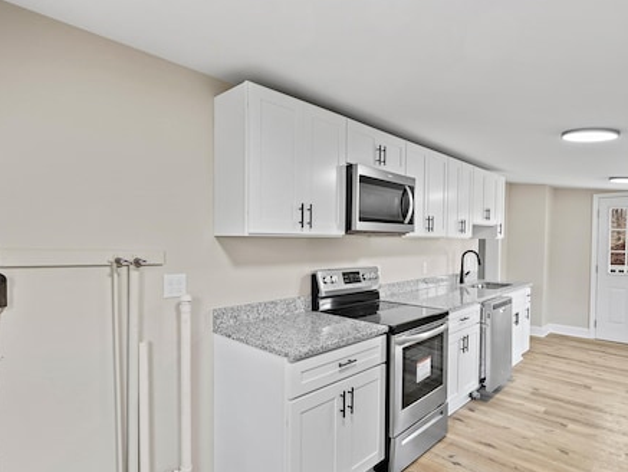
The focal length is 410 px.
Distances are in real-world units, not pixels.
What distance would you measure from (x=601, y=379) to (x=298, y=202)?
13.3ft

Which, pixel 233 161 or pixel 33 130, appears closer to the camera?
pixel 33 130

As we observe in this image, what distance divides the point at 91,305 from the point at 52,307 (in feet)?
0.53

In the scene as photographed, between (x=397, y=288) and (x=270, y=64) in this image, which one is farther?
(x=397, y=288)

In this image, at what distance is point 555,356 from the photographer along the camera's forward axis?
5124 millimetres

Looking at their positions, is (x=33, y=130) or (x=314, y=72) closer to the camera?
(x=33, y=130)

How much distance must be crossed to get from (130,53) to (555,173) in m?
4.52

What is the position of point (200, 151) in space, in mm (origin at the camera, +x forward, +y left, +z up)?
(2250, 634, 463)

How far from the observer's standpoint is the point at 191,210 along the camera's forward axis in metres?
2.21

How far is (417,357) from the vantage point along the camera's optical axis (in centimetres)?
263

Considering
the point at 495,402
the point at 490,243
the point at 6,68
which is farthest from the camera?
the point at 490,243

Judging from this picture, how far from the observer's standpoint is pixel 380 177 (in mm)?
2840

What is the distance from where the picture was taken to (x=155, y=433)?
6.68 ft

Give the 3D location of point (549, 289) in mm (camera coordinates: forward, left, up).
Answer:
(6349, -3560, -830)

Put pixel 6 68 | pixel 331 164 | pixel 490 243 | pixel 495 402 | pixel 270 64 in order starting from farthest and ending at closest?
1. pixel 490 243
2. pixel 495 402
3. pixel 331 164
4. pixel 270 64
5. pixel 6 68

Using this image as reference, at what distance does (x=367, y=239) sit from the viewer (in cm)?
345

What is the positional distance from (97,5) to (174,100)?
0.59m

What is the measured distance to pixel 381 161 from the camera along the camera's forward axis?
3013 mm

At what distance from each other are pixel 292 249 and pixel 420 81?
1.27m

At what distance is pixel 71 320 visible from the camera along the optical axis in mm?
1764

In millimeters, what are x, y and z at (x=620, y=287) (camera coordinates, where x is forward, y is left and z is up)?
(5879, -4248, -723)

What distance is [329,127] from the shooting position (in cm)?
257

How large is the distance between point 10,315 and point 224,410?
115 centimetres
